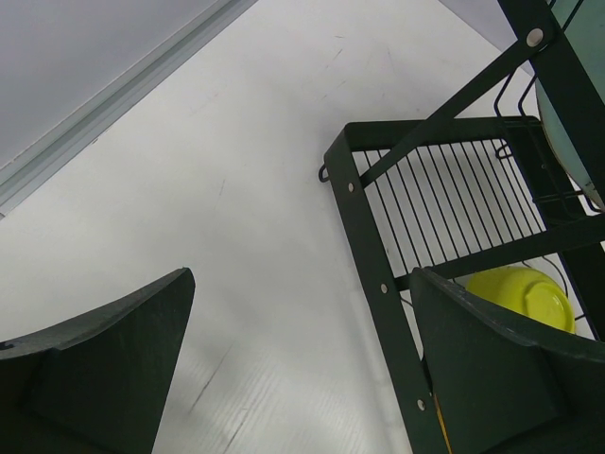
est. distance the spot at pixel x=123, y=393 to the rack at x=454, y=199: 42.8 centimeters
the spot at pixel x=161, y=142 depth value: 35.6 centimeters
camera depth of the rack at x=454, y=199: 44.6 centimeters
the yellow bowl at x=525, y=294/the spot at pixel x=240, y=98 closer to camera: the yellow bowl at x=525, y=294
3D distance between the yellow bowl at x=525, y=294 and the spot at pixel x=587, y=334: 16.1 centimeters
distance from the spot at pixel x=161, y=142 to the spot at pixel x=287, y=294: 19.0 centimeters
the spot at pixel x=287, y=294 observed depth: 34.5 centimeters
